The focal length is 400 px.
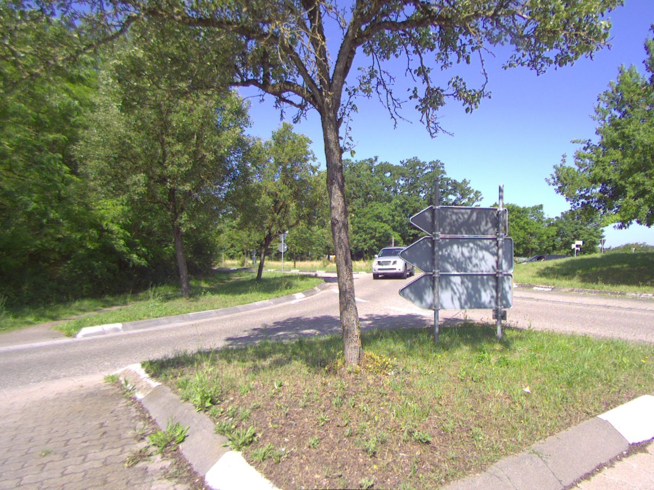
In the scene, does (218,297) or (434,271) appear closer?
(434,271)

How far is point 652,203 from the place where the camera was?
11382mm

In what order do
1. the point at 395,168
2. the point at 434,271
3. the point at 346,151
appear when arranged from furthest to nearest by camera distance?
the point at 395,168 > the point at 434,271 > the point at 346,151

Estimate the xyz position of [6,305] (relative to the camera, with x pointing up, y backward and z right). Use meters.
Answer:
(-1.58, -11.42, -8.72)

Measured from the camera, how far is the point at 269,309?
34.8ft

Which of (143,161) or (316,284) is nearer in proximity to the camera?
(143,161)

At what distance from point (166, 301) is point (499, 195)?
383 inches

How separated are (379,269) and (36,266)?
15.1m

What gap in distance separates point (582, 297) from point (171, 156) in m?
12.6

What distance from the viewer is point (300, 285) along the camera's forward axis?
15.2m

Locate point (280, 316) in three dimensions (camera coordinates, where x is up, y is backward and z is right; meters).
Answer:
(-1.57, -9.28, -1.05)

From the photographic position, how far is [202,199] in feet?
41.5

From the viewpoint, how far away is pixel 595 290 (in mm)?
12341

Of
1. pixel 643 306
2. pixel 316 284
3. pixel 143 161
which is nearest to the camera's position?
pixel 643 306

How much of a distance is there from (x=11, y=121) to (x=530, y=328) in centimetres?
1538

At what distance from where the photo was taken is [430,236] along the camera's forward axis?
18.6ft

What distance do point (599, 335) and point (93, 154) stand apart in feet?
37.7

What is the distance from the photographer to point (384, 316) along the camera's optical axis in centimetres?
911

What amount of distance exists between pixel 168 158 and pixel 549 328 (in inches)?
412

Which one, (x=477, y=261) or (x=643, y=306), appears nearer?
(x=477, y=261)

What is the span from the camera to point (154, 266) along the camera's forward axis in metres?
19.9

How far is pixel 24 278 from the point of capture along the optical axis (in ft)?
41.2

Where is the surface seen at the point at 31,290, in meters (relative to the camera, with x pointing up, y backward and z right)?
(-1.32, -12.76, -9.00)
